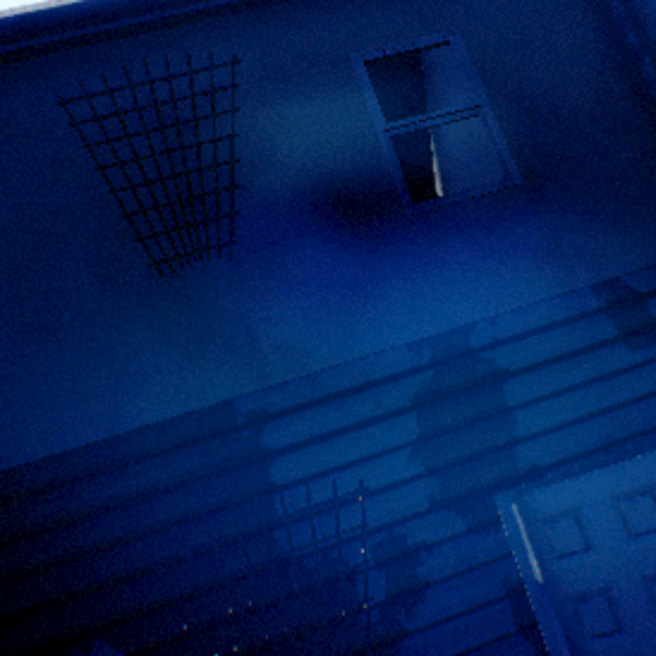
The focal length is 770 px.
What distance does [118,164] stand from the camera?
6195 millimetres

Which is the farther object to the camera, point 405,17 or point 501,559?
point 405,17

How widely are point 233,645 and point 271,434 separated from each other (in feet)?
4.41

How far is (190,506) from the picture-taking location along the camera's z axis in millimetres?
5691

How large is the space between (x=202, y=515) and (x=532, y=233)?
129 inches

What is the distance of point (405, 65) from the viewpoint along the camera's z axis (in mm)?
14154

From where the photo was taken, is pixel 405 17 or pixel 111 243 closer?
pixel 111 243

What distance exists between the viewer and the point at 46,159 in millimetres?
6222

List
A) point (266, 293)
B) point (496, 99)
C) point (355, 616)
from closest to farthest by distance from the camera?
point (355, 616) → point (266, 293) → point (496, 99)

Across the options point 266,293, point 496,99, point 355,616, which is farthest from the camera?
point 496,99

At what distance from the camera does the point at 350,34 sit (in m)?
6.52

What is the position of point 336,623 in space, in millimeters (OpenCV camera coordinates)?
(74, 1931, 5548)

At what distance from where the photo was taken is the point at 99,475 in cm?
573

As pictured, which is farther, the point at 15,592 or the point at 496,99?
the point at 496,99

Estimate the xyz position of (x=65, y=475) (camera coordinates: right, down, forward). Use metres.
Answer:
(-1.81, 0.98, 5.72)

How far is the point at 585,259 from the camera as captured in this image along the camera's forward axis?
6107 mm

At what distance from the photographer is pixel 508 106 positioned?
6396 millimetres

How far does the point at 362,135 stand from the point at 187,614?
148 inches

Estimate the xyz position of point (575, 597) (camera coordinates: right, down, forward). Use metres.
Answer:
(1.71, 1.80, 5.52)

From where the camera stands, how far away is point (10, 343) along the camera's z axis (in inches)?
233

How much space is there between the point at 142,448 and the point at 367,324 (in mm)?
1843

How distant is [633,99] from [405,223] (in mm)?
2410

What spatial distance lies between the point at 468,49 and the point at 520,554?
4.15 meters
